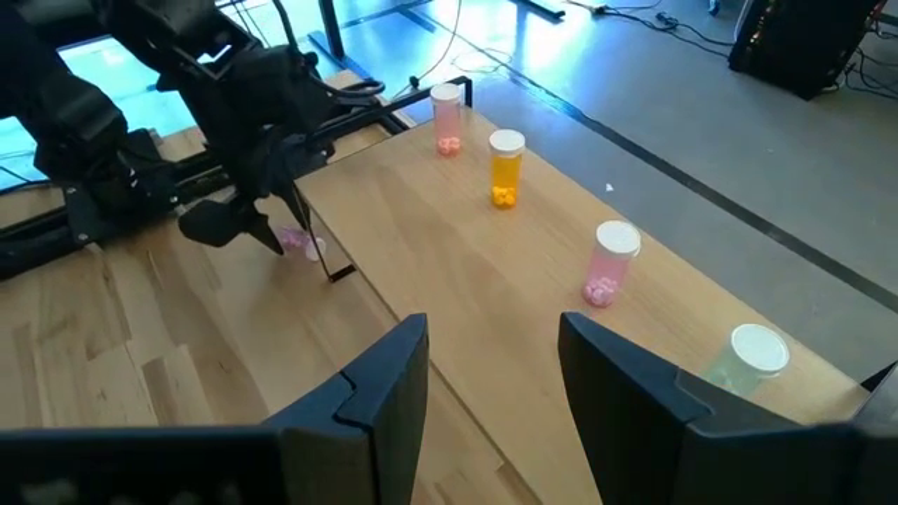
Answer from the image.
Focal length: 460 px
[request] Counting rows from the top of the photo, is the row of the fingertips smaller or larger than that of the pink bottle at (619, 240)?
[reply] larger
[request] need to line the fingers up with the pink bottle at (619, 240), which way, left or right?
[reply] right
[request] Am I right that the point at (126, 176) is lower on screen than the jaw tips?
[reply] no
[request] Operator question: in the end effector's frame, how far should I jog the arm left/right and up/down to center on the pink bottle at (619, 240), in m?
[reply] 0.085 to the right, 0.033 down
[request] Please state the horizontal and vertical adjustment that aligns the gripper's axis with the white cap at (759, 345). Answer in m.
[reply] 0.139 to the right, 0.066 down
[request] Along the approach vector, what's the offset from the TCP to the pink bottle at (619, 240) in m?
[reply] 0.162
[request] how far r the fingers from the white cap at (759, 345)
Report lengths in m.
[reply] 0.182
